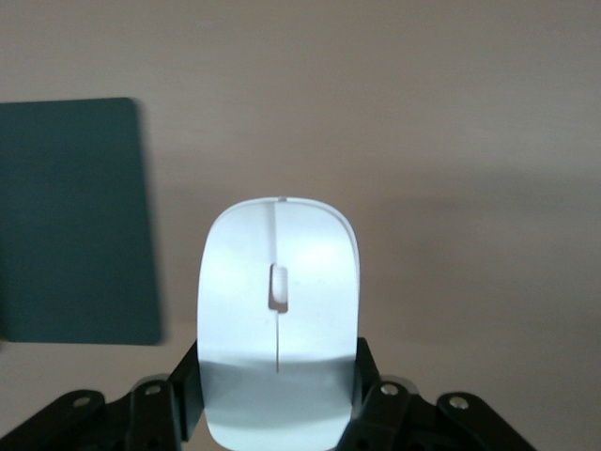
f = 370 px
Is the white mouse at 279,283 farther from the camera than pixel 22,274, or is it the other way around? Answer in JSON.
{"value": "pixel 22,274"}
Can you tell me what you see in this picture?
A white computer mouse sits between two black gripper fingers above a plain beige surface, with a dark green mat-like rectangle on the left.
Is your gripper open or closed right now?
My gripper is partly open, with its fingers on either side of an object.
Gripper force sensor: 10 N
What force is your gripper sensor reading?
My gripper force sensor reads 10 N.
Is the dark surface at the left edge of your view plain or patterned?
Plain, with no pattern
